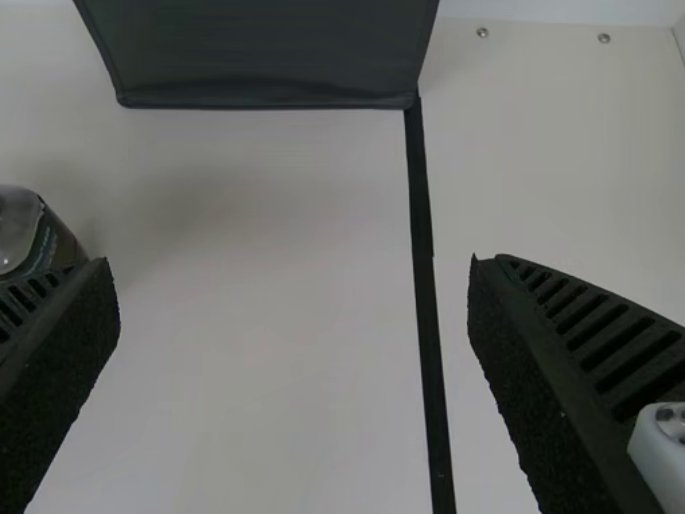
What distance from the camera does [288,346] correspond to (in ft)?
1.425

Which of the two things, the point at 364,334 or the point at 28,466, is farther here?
the point at 364,334

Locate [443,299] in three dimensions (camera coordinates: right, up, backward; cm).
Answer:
(8.7, -3.6, -45.9)

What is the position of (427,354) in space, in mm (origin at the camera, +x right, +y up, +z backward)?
(69, -80, -439)

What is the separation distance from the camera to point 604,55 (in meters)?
0.583

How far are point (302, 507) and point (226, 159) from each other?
308 millimetres

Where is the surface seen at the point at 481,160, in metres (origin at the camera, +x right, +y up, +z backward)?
(0.136, 0.095, -0.518)

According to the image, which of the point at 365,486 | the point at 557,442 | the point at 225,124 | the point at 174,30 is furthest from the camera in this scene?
the point at 225,124

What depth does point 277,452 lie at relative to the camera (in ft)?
1.320

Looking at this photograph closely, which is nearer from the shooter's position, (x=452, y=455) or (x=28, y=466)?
(x=28, y=466)

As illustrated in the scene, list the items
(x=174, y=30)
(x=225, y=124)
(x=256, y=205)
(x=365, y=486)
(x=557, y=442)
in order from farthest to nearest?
(x=225, y=124) > (x=256, y=205) > (x=174, y=30) > (x=365, y=486) > (x=557, y=442)

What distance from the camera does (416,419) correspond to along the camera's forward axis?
419 millimetres

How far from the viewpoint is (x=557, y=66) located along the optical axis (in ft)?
1.879

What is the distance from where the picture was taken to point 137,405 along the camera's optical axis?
1.339 feet

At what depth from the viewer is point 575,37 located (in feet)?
1.940

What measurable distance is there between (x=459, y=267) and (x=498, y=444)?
149 mm

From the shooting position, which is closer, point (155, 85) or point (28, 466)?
point (28, 466)

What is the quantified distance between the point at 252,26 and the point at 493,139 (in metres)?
0.259

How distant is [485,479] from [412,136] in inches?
12.33

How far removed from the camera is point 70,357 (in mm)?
94

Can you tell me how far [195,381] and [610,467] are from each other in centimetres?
39.0

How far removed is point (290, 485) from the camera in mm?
394

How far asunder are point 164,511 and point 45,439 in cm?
34.4
